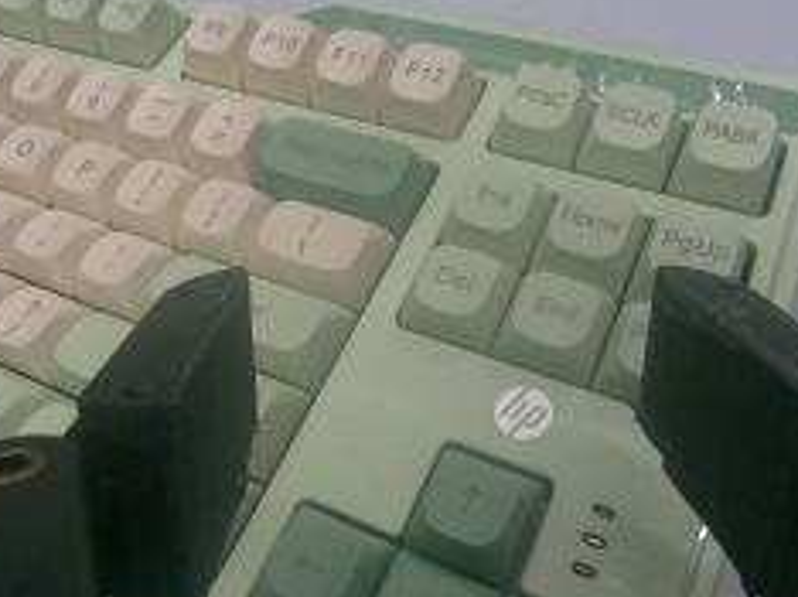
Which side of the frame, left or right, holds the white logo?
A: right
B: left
A
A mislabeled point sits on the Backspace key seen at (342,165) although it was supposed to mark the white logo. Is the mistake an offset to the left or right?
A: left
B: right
A
